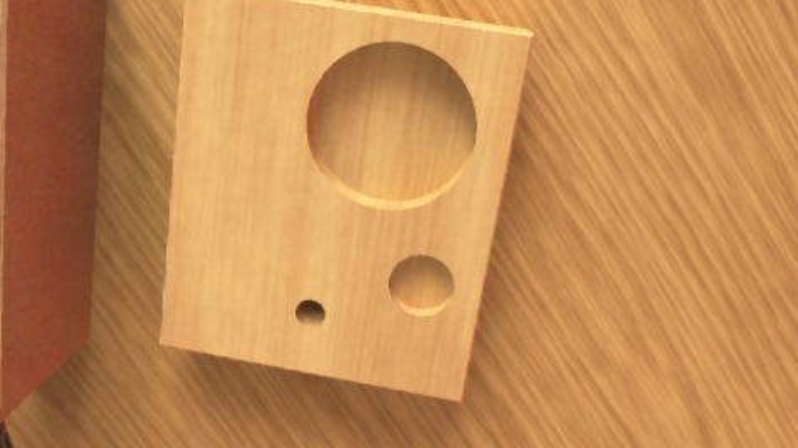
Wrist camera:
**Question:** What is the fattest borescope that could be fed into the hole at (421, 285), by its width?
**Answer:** 1.5 cm

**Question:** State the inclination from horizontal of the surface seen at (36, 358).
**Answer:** 90 degrees

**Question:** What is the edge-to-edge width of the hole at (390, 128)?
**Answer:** 3.6 cm

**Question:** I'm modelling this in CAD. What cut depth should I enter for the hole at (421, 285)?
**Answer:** 0.4 cm

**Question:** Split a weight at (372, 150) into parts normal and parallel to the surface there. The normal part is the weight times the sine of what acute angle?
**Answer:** 90 degrees

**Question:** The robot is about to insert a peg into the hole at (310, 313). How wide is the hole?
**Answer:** 0.7 cm

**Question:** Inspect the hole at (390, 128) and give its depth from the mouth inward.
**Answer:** 0.7 cm

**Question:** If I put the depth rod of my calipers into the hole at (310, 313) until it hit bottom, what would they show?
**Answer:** 0.9 cm

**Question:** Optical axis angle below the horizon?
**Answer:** 71 degrees

